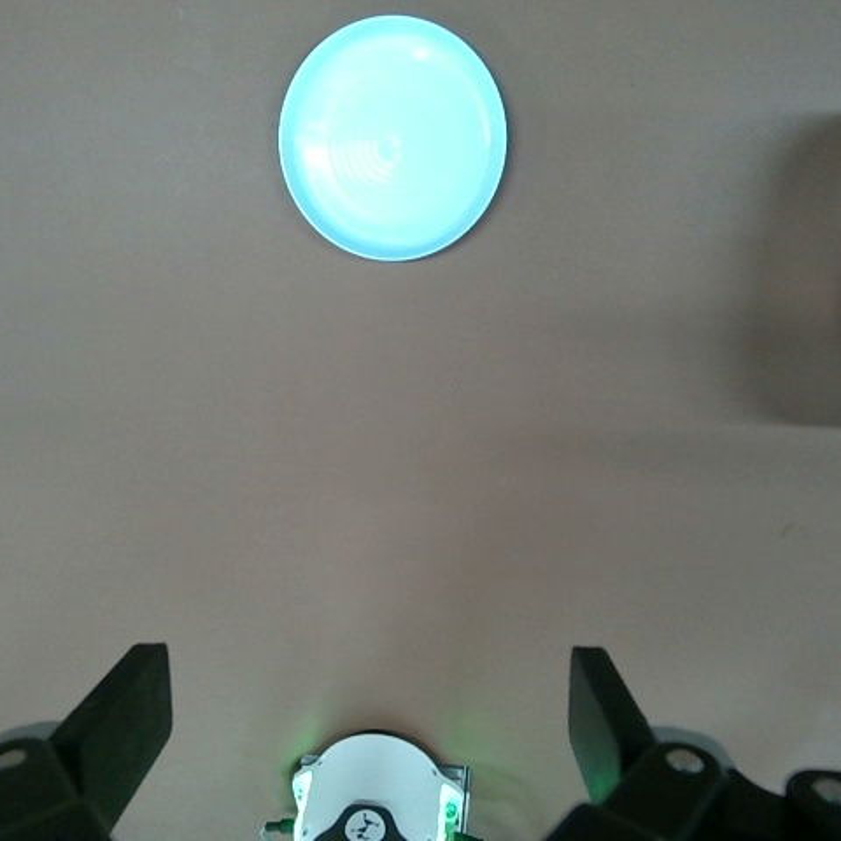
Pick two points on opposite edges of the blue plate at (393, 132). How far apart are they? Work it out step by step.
Actual size ≈ 18.4 cm
Edge pixels: (279, 138), (505, 138)
Apparent size = 505 - 279 = 226 px
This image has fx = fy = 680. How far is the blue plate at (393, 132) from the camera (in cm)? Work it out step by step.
Depth = focal length * actual size / apparent size = 680 * 18.4 / 226 = 55.4 cm
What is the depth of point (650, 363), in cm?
60.1
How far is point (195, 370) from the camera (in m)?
0.632
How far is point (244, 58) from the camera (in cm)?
55.2
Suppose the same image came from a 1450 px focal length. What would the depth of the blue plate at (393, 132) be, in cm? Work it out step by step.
Depth = focal length * actual size / apparent size = 1450 * 18.4 / 226 = 118.1 cm
